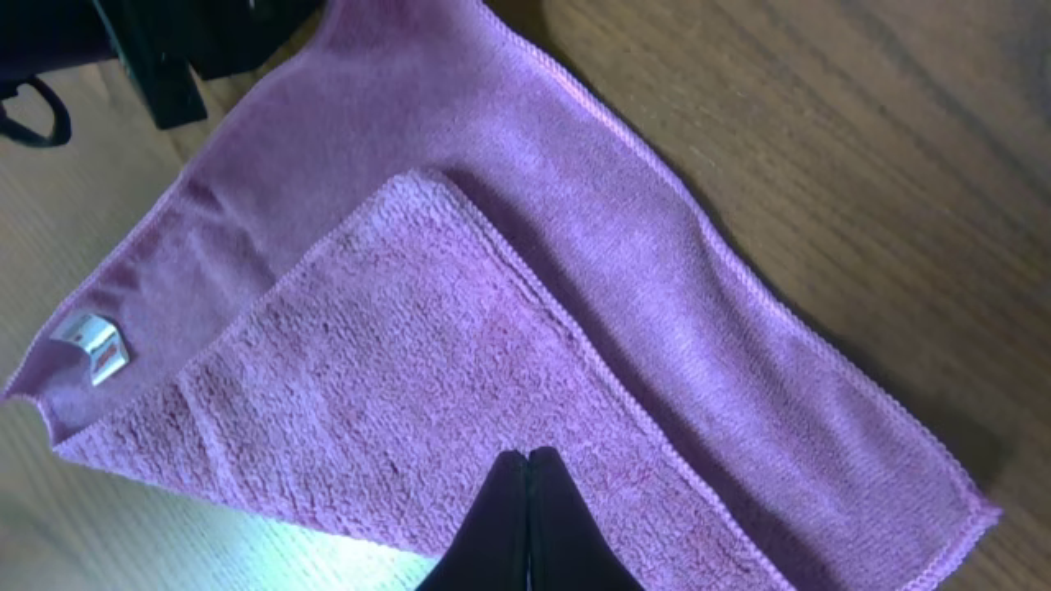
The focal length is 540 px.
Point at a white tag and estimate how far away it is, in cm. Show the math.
Pixel: (86, 329)
Opposite edges: (70, 317), (117, 370)
Span in the image = sqrt((117 - 70)^2 + (370 - 317)^2) = 71 px
True span ≈ 3.4 cm
Distance = focal length * true span / span in the image = 540 * 3.4 / 71 = 25.9 cm
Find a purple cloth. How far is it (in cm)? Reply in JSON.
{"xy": [363, 352], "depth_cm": 22.1}
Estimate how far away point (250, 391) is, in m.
0.23
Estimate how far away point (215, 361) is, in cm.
23.7
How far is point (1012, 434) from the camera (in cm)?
16.8
